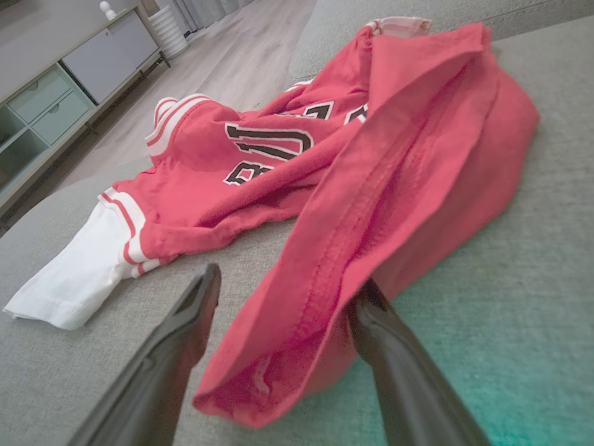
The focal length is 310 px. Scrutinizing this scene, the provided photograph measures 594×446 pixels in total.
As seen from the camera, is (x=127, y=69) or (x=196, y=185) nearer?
(x=196, y=185)

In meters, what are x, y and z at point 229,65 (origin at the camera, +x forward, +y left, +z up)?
(1.916, 0.418, 0.960)

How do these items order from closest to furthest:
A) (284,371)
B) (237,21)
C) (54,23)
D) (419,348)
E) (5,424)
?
(419,348) < (284,371) < (5,424) < (54,23) < (237,21)

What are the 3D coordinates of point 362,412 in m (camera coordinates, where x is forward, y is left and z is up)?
(0.088, -0.020, -0.057)

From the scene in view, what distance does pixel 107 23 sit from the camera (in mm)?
2101

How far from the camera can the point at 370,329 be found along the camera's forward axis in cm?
8.0

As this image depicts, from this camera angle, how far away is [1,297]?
9.66 inches

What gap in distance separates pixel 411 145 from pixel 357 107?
0.372 ft

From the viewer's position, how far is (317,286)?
0.095 meters

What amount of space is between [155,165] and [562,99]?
30.0cm

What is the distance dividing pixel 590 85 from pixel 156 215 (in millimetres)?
249

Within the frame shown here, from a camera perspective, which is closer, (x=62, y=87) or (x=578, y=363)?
(x=578, y=363)

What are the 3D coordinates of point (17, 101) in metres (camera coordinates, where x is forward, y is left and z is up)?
(1.550, 1.507, 0.662)

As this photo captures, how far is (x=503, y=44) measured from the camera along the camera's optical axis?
220mm

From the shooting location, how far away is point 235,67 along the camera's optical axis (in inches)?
71.69

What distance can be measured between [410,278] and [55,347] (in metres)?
0.200

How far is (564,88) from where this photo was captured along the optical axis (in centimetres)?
15.5

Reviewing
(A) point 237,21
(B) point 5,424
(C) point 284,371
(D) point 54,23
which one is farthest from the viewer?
(A) point 237,21

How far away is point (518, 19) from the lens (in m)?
0.328

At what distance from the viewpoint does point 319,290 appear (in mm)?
95

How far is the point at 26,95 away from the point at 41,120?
14.2 cm

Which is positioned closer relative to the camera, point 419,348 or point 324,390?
point 419,348

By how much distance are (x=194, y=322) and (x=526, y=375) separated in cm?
9.0
